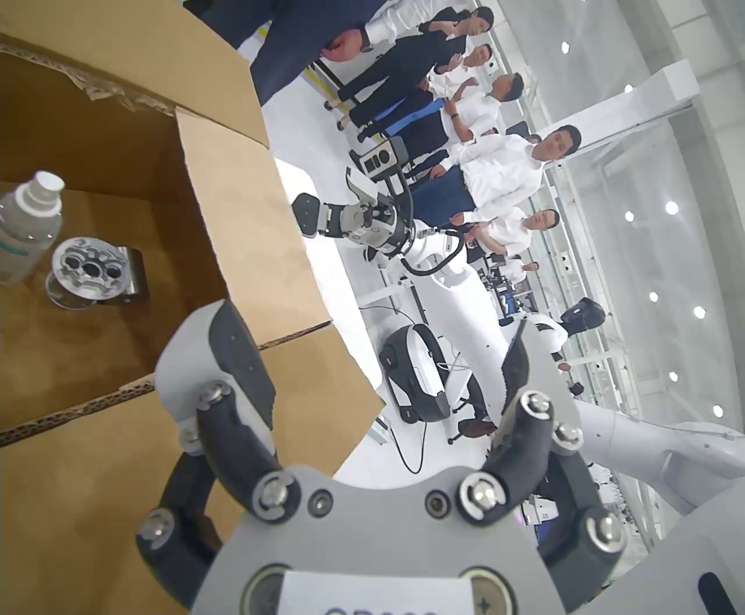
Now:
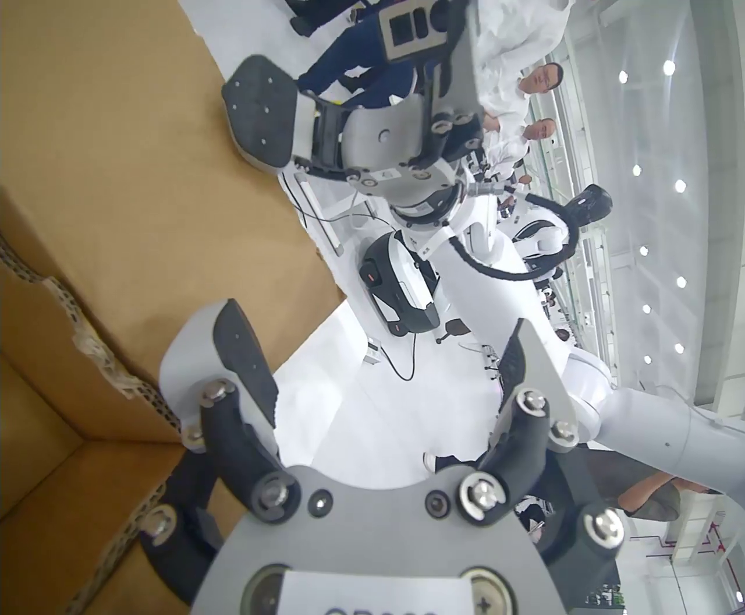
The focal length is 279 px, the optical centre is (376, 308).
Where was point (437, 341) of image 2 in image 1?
[449, 441]
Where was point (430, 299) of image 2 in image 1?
[442, 388]
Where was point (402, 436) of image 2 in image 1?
hidden
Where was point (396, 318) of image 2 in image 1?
[408, 403]
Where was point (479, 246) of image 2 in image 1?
[450, 298]
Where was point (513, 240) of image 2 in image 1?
hidden
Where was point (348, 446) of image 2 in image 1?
hidden
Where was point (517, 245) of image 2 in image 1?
hidden
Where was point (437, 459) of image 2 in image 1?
hidden
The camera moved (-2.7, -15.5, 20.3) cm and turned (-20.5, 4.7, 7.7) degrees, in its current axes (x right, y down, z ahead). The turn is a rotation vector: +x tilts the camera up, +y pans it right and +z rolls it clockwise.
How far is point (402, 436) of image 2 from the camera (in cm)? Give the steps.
In image 1: hidden, so can't triangulate
Estimated depth ≈ 194.2 cm
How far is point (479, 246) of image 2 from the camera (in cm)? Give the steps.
In image 1: (450, 298)
Lens distortion: small
Corrected for the turn = (450, 298) rotated by (20.5, -4.7, -7.7) degrees = (422, 184)
Shift in y = 184 - 246 = -62 px
Pixels from centre = 184 - 308 = -124 px
Depth = (focal length · move down - pixels from centre · move ahead) / shift = (279 · (-15.5) - (-124) · 20.3) / (-62) = (-4324.5 - (-2517.2)) / (-62) = -1807.3 / (-62) = 29.1 cm
